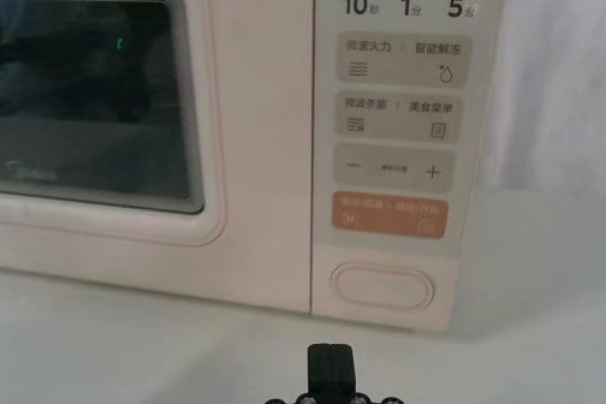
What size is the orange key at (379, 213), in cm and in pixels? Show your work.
Actual span ≈ 5.8 cm
Edge pixels: (332, 209), (446, 220)
Apparent span = √((446 − 332)² + (220 − 209)²) = 115 px
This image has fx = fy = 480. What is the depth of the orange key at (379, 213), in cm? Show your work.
Depth = focal length × actual span ÷ apparent span = 480 × 5.8 ÷ 115 = 24.2 cm
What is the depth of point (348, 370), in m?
0.148
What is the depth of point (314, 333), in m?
0.289
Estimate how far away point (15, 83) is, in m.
0.260
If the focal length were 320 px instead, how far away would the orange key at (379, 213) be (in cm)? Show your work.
Depth = focal length × actual span ÷ apparent span = 320 × 5.8 ÷ 115 = 16.1 cm
